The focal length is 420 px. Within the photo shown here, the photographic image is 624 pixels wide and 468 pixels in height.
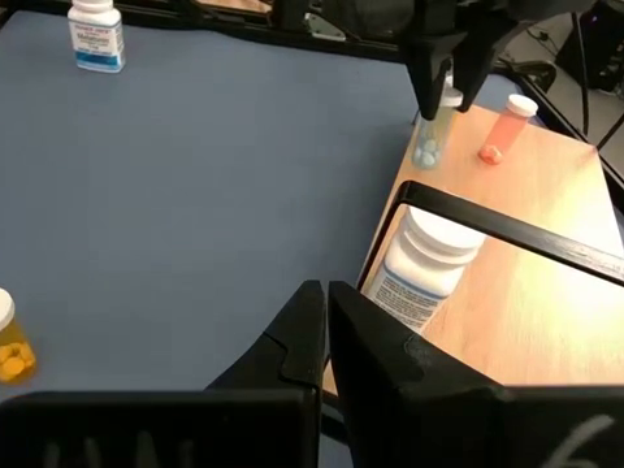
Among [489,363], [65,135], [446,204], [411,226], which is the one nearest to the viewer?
[446,204]

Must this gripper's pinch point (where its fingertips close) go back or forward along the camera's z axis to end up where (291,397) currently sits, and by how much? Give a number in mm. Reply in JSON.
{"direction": "back", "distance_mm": 75}

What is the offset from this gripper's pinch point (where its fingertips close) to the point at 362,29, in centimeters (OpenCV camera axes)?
(2.3, -13.2, 12.5)

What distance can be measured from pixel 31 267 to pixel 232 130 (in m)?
0.236

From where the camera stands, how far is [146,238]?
0.320m

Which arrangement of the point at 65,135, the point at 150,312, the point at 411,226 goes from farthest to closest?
the point at 65,135, the point at 150,312, the point at 411,226

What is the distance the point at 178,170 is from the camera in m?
0.382

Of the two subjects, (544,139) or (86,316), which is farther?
(544,139)

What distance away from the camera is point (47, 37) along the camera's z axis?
1.669 feet

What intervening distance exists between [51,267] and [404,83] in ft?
1.644

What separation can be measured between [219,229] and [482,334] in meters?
0.208

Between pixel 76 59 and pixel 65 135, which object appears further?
pixel 76 59

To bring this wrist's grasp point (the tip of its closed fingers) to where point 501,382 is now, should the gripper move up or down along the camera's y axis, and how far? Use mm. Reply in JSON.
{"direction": "down", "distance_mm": 65}

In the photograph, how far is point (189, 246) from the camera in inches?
12.72

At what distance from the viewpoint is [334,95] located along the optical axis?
536mm

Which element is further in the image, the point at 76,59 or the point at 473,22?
the point at 76,59

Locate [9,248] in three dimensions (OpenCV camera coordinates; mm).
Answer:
(-218, 11, 289)

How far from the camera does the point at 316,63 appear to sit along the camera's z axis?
0.593m

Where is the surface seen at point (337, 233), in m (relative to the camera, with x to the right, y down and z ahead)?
(0.021, 0.000, 0.366)

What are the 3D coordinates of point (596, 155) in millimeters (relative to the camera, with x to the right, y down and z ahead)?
(304, -84, 467)

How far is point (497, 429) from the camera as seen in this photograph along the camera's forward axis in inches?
1.49

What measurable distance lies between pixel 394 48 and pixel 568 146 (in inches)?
11.28

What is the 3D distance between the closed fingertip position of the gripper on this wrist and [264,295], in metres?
0.203

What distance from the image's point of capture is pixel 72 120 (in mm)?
402

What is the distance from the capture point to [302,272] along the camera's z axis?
32.8 cm

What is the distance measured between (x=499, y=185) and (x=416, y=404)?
37.3 cm

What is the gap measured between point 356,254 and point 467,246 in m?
0.163
